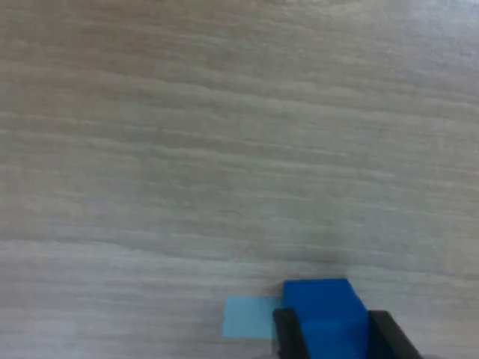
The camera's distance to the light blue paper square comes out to 179 mm.
